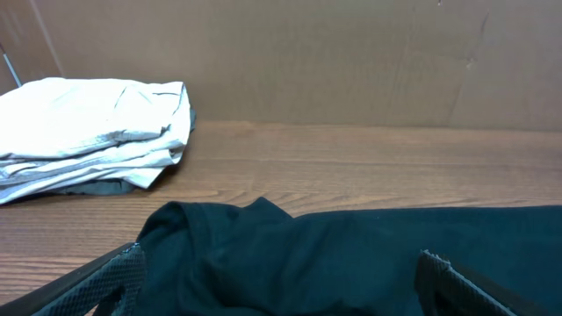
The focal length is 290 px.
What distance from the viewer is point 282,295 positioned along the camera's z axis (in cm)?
22.5

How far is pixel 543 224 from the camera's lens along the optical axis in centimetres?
35.7

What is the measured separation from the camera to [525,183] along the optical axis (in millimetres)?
451

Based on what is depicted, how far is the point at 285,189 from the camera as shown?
1.352 feet

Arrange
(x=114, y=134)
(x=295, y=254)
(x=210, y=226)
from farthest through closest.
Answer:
(x=114, y=134) → (x=210, y=226) → (x=295, y=254)

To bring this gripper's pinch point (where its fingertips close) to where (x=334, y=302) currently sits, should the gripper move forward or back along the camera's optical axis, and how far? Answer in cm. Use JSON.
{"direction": "forward", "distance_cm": 13.3}

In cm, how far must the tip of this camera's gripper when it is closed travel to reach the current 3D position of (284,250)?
16.4

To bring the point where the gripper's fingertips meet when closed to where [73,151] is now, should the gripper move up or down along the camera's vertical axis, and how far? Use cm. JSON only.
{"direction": "up", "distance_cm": 4.3}

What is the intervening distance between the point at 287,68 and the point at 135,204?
1.196 ft

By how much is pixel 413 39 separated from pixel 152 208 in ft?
1.748

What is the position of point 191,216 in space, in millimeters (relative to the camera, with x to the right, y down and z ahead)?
(-88, 56, 277)

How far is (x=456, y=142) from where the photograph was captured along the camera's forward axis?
56.9 cm

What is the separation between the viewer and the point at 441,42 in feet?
1.767

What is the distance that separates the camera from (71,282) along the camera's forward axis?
0.215ft

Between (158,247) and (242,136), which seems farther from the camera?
(242,136)

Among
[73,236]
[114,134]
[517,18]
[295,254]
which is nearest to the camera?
[295,254]

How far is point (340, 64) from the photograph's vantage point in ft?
1.826

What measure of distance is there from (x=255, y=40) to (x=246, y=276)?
17.27 inches

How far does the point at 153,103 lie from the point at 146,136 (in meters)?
0.114

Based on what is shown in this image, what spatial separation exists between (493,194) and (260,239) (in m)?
0.371

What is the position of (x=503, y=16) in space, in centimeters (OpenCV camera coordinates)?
(40.6, -26.2, 51.8)

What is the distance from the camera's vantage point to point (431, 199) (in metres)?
0.403

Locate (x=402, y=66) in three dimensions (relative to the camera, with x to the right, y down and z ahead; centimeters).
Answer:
(23.8, -18.3, 56.1)

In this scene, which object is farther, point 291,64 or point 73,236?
point 291,64

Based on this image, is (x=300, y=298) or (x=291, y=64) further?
(x=291, y=64)

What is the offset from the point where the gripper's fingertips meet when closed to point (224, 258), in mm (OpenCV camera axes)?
(-48, 51, 147)

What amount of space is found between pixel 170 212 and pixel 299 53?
0.392 metres
